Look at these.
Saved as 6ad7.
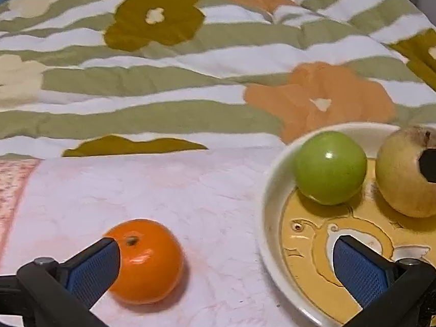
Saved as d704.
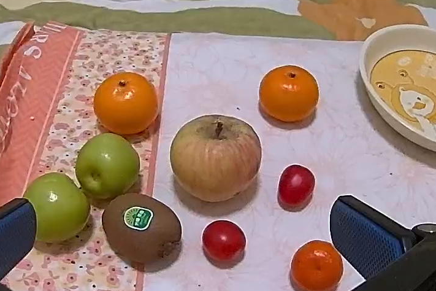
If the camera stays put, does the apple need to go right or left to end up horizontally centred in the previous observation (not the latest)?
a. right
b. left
b
